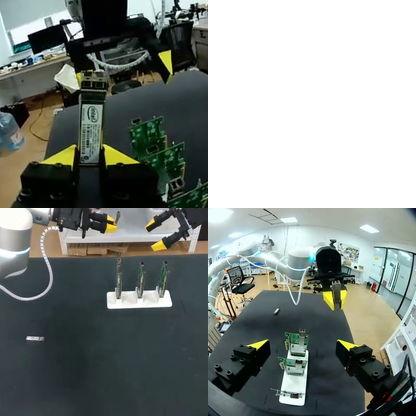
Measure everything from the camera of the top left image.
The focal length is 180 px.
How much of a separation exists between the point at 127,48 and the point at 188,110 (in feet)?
7.935

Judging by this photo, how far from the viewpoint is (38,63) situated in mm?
2311

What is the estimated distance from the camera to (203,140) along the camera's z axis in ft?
1.310

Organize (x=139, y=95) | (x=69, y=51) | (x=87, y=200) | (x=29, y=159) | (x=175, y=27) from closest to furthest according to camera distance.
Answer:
(x=69, y=51) < (x=87, y=200) < (x=139, y=95) < (x=29, y=159) < (x=175, y=27)

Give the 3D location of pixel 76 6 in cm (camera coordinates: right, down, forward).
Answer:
(-4.7, -16.8, 26.9)

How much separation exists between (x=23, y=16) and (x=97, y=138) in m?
3.370

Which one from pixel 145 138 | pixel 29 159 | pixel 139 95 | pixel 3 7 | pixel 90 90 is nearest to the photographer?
pixel 90 90

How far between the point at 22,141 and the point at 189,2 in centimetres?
359.9

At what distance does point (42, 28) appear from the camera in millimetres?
2865

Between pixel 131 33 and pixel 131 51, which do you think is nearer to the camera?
pixel 131 33

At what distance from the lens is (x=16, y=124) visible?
1.865m

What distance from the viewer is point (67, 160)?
9.1cm

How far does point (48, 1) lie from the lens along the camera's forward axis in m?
2.594

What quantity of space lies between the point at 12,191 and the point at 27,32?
2.754 meters

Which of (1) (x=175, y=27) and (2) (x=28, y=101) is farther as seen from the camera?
(2) (x=28, y=101)

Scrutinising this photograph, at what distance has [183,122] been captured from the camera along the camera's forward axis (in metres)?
0.485

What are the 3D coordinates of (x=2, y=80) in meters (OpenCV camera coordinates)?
(-1.875, -0.398, 2.851)

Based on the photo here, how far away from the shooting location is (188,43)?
1.815 m

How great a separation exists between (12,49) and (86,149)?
3.571m

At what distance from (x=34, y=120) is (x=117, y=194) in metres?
2.557

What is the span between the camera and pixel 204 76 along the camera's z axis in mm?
680

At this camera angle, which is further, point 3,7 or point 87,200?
point 3,7

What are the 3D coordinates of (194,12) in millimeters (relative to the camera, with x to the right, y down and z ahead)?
(1185, -1104, 1821)
